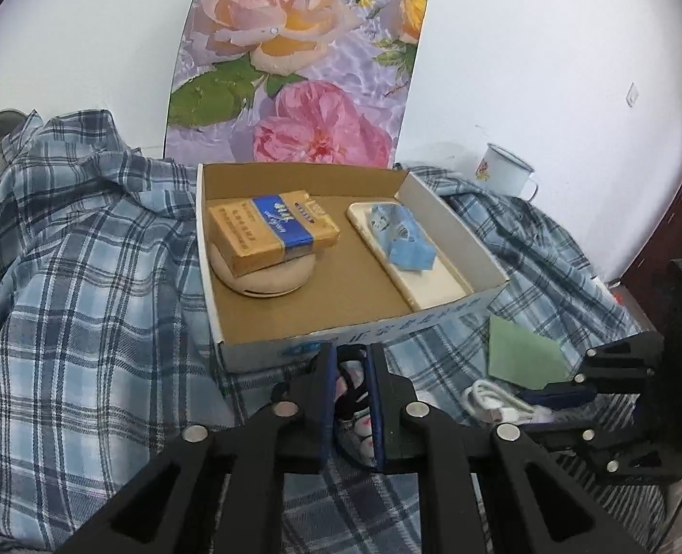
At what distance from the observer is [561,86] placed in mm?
461

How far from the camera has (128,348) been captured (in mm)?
144

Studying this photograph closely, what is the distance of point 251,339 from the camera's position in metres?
0.177

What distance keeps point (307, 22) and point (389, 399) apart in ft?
1.250

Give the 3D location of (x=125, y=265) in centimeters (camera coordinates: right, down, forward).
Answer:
(-16.5, -0.9, 18.3)

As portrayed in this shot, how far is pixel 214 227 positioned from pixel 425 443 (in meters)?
0.180

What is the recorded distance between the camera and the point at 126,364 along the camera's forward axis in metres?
0.136

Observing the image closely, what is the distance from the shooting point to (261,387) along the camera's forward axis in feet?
0.514

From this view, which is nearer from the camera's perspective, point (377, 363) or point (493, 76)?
point (377, 363)

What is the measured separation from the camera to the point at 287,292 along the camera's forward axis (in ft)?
0.677

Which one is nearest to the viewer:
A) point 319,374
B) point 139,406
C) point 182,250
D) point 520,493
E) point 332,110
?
point 520,493

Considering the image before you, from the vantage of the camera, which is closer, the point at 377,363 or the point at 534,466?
the point at 534,466

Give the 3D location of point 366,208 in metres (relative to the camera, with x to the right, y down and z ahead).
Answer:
(0.028, -0.075, 0.316)

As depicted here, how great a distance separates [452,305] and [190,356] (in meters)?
0.177

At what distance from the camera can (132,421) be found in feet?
0.376

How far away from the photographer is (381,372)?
0.322 feet

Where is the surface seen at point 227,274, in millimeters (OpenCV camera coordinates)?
(-77, -1, 190)

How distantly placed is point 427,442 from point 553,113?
0.824m

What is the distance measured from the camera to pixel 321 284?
22.6 cm

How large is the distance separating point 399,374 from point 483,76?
0.556 metres

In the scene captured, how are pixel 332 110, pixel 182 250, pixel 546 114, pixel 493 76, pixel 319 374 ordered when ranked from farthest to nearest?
pixel 546 114
pixel 493 76
pixel 332 110
pixel 182 250
pixel 319 374

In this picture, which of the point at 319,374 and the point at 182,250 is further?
the point at 182,250

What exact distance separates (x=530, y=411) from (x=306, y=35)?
417mm
